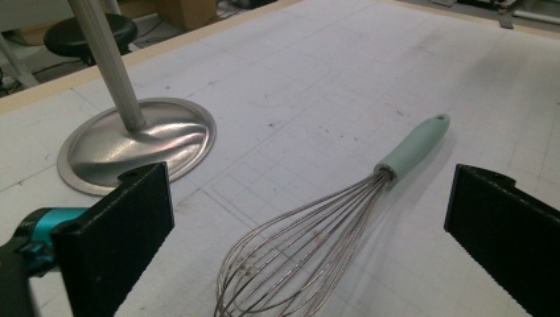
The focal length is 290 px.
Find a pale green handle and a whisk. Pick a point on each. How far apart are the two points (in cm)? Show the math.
Pale green handle: pixel (419, 143), depth ≈ 25.2 cm
Whisk: pixel (284, 264), depth ≈ 19.5 cm
Offset in the image plane ≈ 14.7 cm
Depth offset = 25.2 − 19.5 = 5.7 cm
Total distance = √(offset in the image plane² + depth offset²) = √(14.7² + 5.7²) = 15.8 cm
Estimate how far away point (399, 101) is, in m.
0.342
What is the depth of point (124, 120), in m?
0.268
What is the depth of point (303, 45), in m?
0.457
